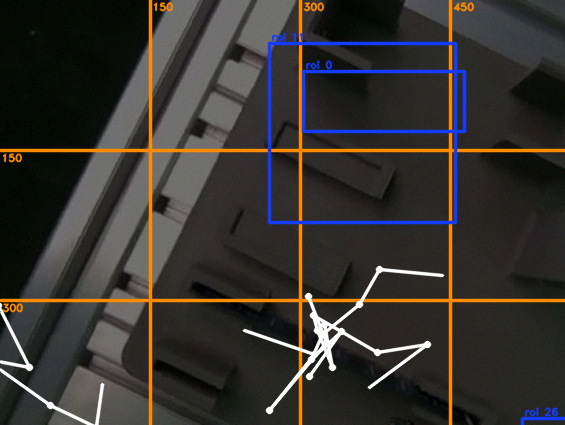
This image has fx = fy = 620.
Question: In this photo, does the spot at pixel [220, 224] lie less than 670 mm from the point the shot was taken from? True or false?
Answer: true

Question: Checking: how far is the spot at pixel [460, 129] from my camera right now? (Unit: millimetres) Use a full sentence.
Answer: The depth at the spot at pixel [460, 129] is 278 mm.

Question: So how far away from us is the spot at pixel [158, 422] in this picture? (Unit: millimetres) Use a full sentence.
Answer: Relative to the camera, the spot at pixel [158, 422] sits at a depth of 288 mm.

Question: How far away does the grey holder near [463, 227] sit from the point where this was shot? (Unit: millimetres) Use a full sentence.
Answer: The distance from the camera to the grey holder near [463, 227] is 277 mm.

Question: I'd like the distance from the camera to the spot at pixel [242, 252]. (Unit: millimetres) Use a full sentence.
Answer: The z-distance from the camera to the spot at pixel [242, 252] is 280 mm.

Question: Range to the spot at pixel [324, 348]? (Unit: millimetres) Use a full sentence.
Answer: The distance between the lens and the spot at pixel [324, 348] is 262 mm.

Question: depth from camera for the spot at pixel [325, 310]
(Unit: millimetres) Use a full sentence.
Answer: The spot at pixel [325, 310] lies at roughly 279 mm from the camera.

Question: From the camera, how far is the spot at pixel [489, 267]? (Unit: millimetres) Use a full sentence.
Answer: The spot at pixel [489, 267] lies at roughly 275 mm from the camera.

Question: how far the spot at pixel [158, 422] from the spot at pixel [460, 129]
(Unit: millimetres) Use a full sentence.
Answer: The vector from the spot at pixel [158, 422] to the spot at pixel [460, 129] has a length of 194 mm.

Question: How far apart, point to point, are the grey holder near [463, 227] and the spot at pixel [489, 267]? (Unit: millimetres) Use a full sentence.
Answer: The straight-line distance between the grey holder near [463, 227] and the spot at pixel [489, 267] is 22 mm.

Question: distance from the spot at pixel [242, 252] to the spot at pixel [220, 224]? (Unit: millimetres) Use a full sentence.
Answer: The distance of the spot at pixel [242, 252] from the spot at pixel [220, 224] is about 16 mm.

